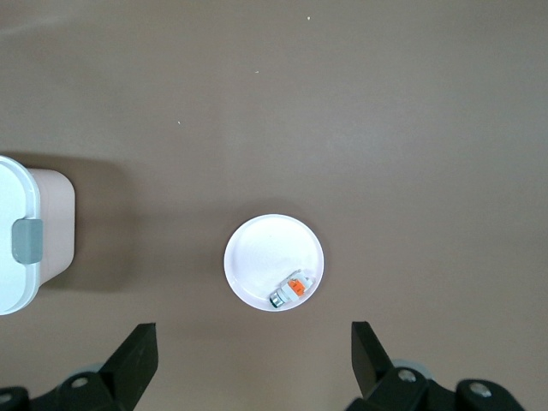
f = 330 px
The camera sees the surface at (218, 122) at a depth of 60.3cm.
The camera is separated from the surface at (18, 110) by 60.4cm.
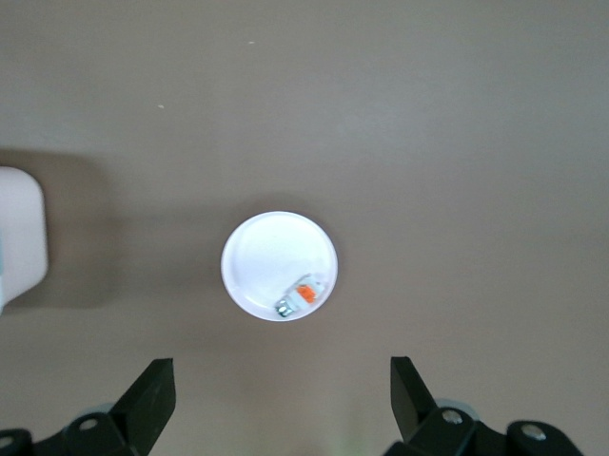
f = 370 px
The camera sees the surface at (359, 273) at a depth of 61.7cm.
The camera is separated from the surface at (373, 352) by 64.4cm.
